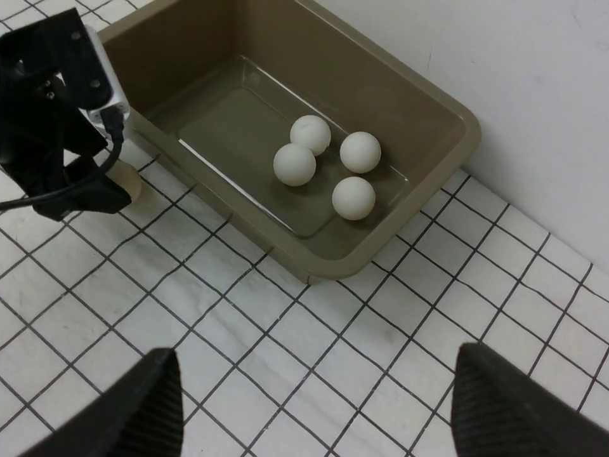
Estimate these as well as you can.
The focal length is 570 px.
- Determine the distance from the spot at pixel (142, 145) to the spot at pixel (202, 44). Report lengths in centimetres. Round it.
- Just about 13 cm.
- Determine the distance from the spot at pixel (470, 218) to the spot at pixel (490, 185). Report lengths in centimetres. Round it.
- Just about 4 cm.
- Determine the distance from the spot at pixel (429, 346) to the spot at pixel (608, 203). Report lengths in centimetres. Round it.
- Just about 21 cm.
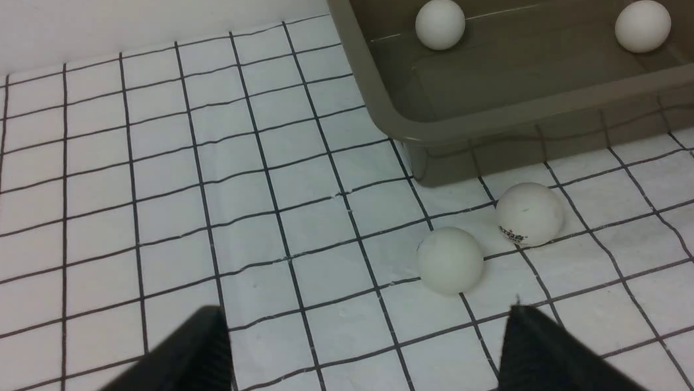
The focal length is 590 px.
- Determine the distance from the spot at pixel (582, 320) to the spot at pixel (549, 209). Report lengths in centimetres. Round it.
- Just about 7 cm.
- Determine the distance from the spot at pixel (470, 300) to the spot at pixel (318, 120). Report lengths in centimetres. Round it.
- Just about 19 cm.
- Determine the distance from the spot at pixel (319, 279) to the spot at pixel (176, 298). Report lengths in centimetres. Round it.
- Just about 9 cm.
